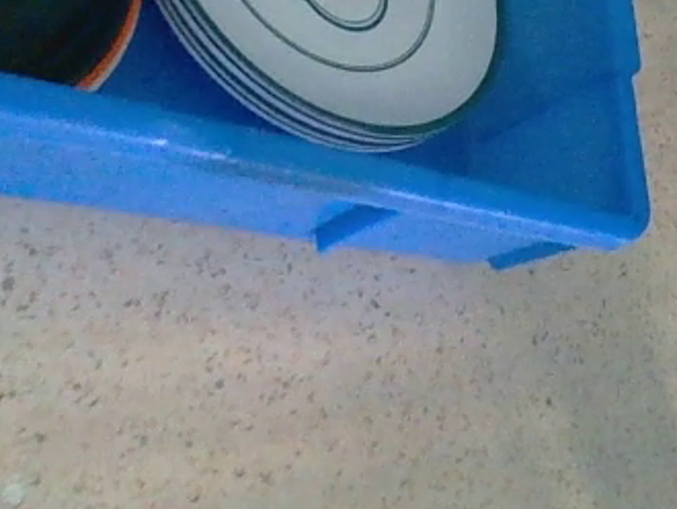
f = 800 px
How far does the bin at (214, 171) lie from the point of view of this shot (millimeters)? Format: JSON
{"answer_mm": 232}

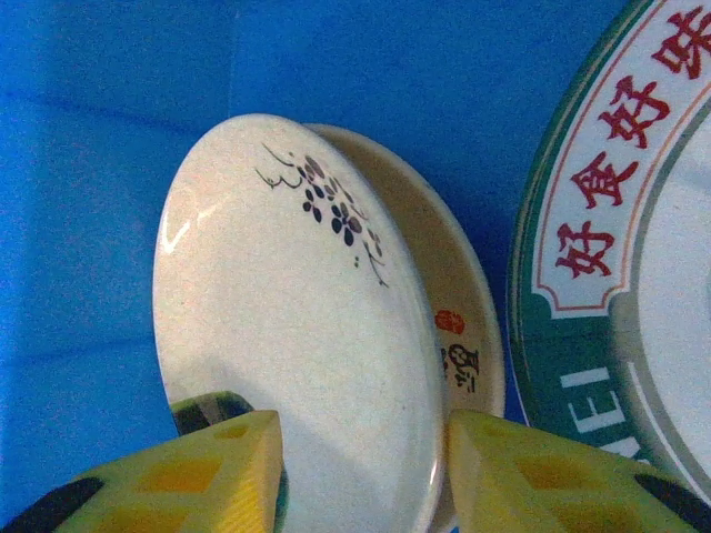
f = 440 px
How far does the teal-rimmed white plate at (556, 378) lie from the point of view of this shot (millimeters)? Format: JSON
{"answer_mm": 103}

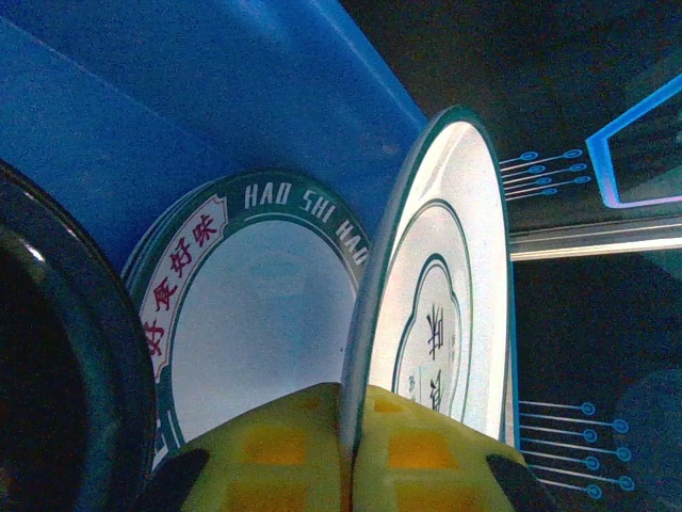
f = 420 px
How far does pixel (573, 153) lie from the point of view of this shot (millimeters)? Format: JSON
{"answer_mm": 427}

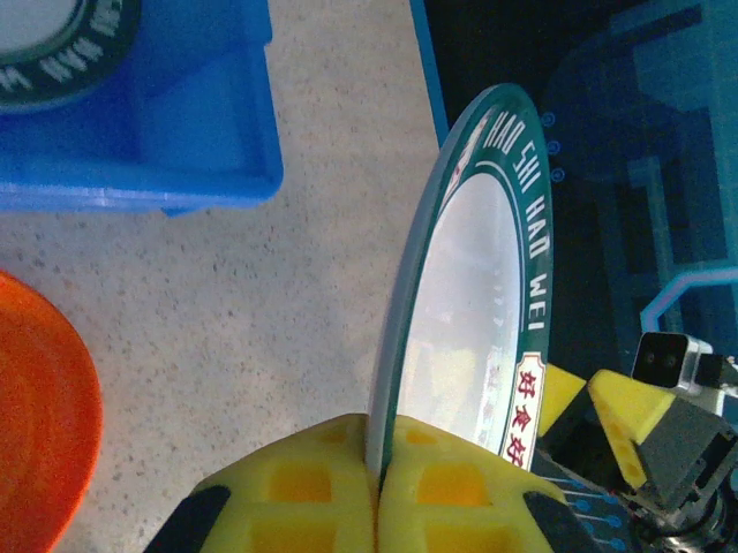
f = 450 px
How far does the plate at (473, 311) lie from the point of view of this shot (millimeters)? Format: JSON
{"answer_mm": 172}

